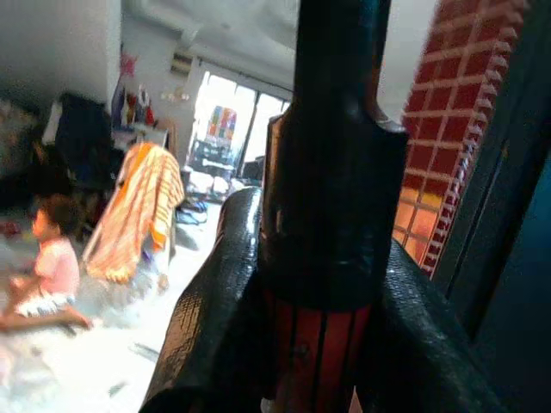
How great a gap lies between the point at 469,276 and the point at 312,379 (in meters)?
0.590

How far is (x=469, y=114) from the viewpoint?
1.656ft

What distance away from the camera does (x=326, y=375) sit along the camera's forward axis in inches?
2.42

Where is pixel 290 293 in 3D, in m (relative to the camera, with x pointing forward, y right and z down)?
(0.058, 0.002, 0.015)

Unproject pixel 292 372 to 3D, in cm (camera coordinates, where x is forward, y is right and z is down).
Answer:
(6.2, 0.2, 3.0)

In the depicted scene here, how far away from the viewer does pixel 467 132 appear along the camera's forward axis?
0.511 metres

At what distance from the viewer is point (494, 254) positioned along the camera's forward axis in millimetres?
556

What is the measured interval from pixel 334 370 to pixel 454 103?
21.96 inches

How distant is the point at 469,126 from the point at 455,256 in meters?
0.203

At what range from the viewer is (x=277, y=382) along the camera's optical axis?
6.3 centimetres

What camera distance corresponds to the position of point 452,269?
22.04 inches

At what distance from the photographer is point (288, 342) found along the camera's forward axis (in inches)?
2.37

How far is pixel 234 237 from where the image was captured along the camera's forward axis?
7.2 cm

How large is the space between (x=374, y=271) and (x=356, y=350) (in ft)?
0.049

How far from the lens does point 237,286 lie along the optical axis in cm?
6.2

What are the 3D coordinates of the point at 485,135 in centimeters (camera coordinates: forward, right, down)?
(52.7, 31.1, -10.3)

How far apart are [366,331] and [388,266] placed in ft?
0.042

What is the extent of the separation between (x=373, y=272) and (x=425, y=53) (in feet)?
2.028
